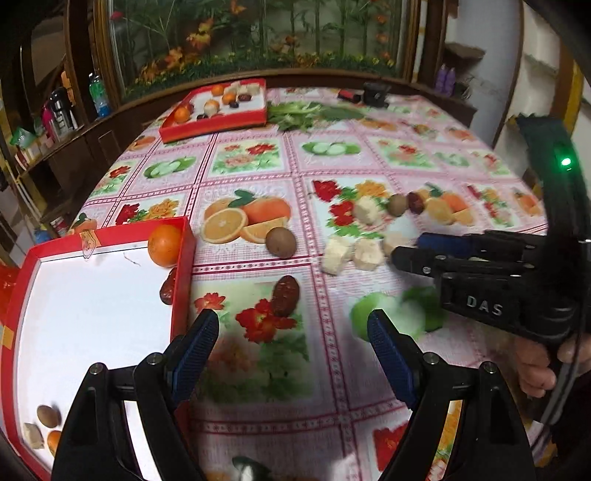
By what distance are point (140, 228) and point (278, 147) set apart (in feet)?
0.72

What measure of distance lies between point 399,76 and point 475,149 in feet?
3.75

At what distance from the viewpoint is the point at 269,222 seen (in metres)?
0.21

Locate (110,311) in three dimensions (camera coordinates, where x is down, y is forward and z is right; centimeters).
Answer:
(5.1, 14.0, -15.3)

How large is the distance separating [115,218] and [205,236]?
0.466ft

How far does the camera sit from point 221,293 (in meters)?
0.17

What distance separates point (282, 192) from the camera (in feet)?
0.79

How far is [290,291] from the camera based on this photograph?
154mm

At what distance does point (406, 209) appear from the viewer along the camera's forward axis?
21.6cm

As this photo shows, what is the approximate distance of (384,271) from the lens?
0.590 feet

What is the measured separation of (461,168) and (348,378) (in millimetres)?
389

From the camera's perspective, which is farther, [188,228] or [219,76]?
[219,76]

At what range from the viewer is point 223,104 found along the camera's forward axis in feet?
1.44

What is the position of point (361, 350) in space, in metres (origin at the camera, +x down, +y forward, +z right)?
(0.068, 0.140, 0.047)

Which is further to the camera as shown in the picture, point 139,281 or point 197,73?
point 197,73

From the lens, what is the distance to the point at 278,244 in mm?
175

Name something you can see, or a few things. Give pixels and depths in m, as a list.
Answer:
- red tray (185,266): 0.154 m
